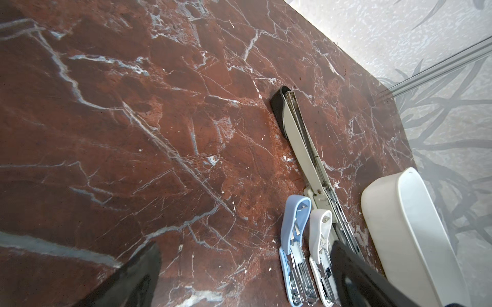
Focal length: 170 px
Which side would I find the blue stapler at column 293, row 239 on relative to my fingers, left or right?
right
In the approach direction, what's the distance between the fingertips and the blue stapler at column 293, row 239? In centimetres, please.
6.2
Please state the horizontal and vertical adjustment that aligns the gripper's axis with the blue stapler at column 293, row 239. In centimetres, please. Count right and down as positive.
[5.2, 7.1]
